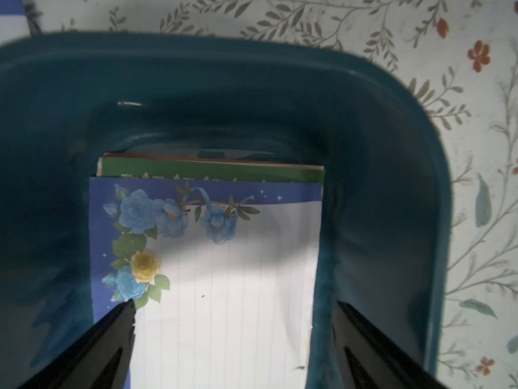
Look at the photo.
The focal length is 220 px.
> How deep is the blue-floral sheet @ (x=230, y=270) relative to the fingertips, in the gripper's pointing direction? No need to be exact. Don't use digits.
Thirty-four millimetres.
> How far must the arm move sideways so the gripper is aligned with the blue-floral sheet @ (x=230, y=270)? No need to be exact. Don't use digits.
Four millimetres left.
